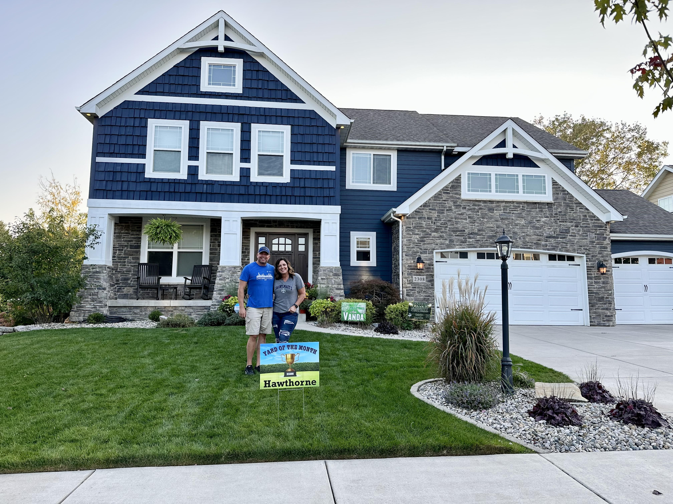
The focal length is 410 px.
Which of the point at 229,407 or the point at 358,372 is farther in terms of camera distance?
the point at 358,372

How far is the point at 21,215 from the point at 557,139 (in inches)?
708

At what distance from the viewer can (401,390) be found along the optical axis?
5.22 meters

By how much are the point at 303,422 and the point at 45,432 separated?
239 cm

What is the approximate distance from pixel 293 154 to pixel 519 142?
7.14 m

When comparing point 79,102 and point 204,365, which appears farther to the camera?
point 79,102

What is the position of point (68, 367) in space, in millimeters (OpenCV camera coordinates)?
(-4043, 1740, 6219)

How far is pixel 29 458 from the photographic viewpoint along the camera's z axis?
3311 mm

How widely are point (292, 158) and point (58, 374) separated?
28.4ft

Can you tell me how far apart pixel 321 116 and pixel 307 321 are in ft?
20.9

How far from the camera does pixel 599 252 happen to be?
42.3 feet

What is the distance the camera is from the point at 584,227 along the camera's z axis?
12930 mm

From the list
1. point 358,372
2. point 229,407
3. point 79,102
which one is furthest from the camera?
point 79,102

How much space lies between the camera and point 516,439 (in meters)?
3.83

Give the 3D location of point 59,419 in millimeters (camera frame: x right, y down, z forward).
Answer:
(-2815, 1704, 4188)

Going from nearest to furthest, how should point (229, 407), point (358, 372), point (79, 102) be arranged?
point (229, 407), point (358, 372), point (79, 102)

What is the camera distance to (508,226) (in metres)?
12.8

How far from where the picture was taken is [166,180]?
1216 cm

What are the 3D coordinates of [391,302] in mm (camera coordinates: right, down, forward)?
(1534, 1413, 11492)

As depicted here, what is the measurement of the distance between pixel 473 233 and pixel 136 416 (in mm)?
10797

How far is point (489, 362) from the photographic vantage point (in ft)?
17.0

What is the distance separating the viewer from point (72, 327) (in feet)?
32.7

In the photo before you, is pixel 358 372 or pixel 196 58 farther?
pixel 196 58
